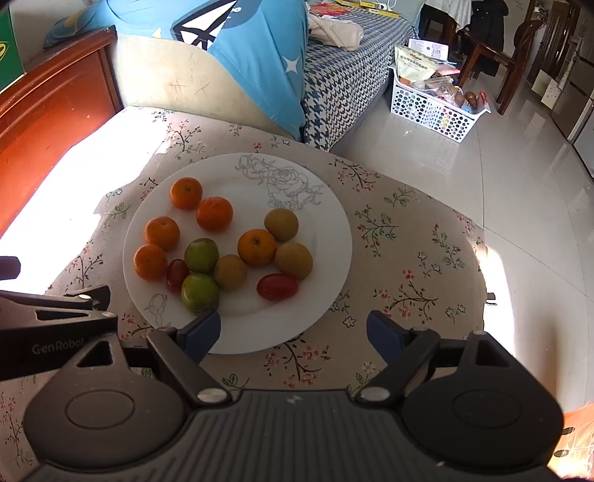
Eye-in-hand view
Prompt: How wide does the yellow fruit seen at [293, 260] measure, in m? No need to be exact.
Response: approx. 0.03 m

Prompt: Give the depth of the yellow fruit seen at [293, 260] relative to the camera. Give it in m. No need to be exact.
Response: approx. 0.21 m

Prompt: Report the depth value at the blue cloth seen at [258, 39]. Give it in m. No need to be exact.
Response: approx. 0.23 m

